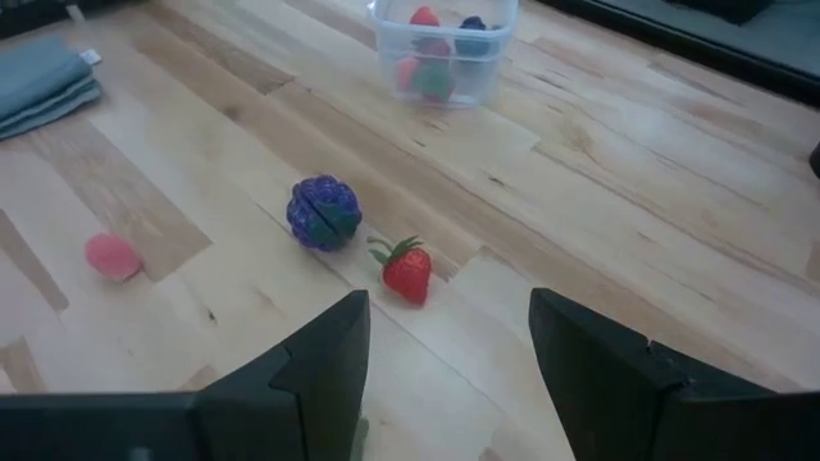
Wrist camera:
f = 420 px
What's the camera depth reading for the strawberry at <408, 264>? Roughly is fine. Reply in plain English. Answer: 10 in or so.
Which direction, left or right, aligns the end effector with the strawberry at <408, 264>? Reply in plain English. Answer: Left.
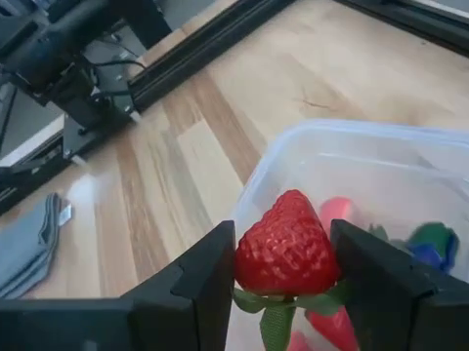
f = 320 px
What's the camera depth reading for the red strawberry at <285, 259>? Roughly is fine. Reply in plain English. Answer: 3 in or so.
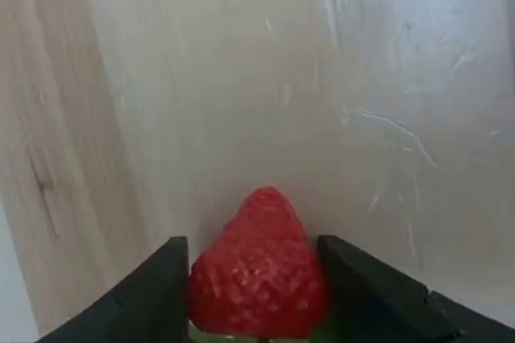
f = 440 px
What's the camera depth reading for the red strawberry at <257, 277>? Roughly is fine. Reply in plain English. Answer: 3 in or so.
